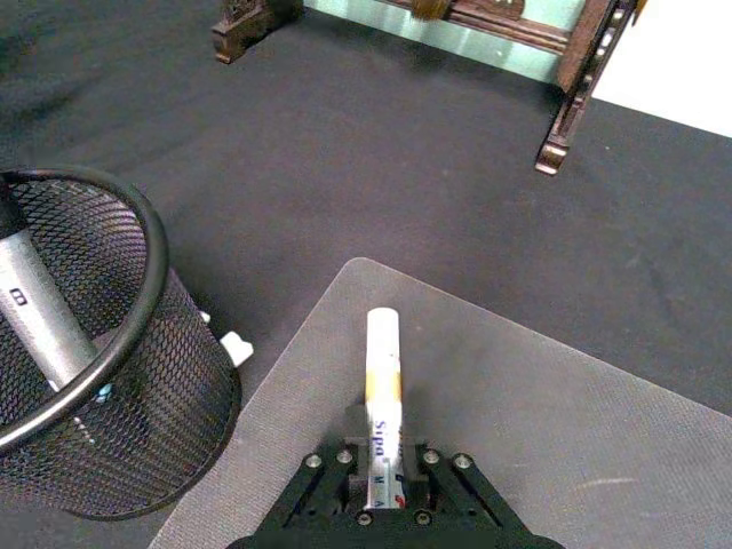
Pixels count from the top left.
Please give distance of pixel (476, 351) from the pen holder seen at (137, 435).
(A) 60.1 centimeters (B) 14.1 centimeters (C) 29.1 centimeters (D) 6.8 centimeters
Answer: B
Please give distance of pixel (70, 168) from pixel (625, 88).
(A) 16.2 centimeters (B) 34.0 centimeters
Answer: B
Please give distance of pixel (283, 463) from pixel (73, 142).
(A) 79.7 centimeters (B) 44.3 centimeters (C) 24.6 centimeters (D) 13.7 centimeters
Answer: C
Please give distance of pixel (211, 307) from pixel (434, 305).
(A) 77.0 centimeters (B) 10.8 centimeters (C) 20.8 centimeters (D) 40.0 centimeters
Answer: B
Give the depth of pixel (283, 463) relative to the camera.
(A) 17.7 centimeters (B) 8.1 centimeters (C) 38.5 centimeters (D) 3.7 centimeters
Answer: A
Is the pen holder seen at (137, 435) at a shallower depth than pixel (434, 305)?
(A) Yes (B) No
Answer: A
